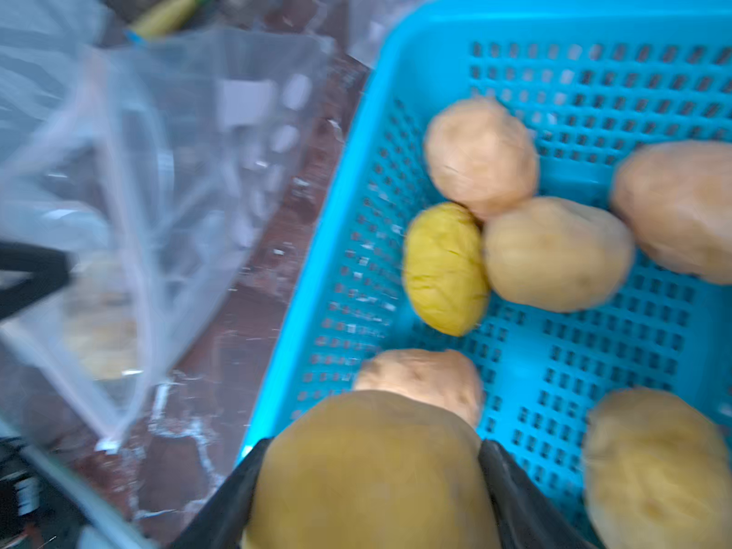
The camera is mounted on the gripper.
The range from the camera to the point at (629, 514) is 14 centimeters.
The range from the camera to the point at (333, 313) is 19 centimeters.
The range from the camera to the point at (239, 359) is 31 centimeters.
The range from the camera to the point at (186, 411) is 32 centimeters.
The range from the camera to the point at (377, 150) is 19 centimeters.
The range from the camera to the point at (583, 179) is 22 centimeters.
